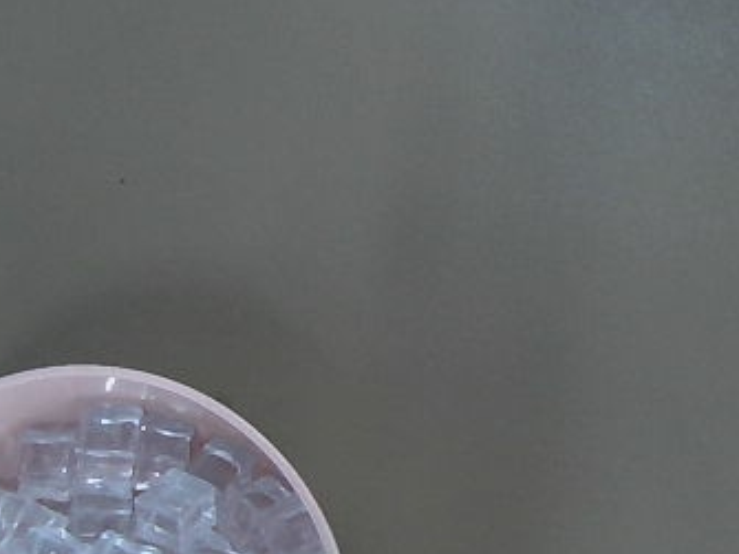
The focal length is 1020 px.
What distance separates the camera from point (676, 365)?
42.5 cm

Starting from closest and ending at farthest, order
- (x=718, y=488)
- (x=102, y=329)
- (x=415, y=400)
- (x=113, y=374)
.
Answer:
(x=113, y=374) < (x=718, y=488) < (x=415, y=400) < (x=102, y=329)

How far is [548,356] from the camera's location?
436mm

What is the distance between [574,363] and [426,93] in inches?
5.52

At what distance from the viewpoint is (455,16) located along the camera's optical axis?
475 mm

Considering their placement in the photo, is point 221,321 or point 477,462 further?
point 221,321

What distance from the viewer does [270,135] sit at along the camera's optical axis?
1.576ft

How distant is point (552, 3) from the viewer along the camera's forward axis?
468 millimetres

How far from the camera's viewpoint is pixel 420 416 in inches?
17.39

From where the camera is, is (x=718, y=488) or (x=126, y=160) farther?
(x=126, y=160)

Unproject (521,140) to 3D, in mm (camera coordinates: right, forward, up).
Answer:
(68, 458, 61)

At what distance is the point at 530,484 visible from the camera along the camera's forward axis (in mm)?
427

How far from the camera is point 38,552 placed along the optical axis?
0.394 metres

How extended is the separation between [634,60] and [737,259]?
101 millimetres

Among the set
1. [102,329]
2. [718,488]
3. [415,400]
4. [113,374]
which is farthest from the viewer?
[102,329]

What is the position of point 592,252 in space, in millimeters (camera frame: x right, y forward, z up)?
(98, 442, 11)

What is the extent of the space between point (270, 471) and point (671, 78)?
24.5 centimetres

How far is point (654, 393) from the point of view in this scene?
0.425 metres

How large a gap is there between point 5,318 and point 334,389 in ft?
0.518

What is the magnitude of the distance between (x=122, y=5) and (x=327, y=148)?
4.91 inches

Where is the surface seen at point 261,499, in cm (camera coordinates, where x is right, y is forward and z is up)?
(-4.1, 38.6, -8.4)

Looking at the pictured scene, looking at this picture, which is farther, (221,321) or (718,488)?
(221,321)

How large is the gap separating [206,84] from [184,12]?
38 millimetres
